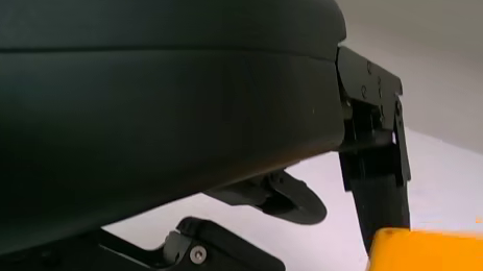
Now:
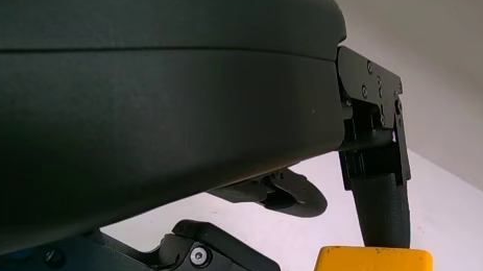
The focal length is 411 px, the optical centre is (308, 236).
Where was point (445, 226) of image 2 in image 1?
out of view
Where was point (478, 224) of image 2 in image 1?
out of view
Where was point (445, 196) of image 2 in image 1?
out of view
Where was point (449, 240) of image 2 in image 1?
out of view
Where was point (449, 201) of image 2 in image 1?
out of view
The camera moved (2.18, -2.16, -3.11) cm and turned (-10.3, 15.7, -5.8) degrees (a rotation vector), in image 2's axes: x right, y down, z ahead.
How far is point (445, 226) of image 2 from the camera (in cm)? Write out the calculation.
Match in image 1: out of view, so can't triangulate
Depth ≈ 51.8 cm
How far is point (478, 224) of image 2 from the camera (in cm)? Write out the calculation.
Match in image 1: out of view, so can't triangulate
Depth ≈ 58.1 cm
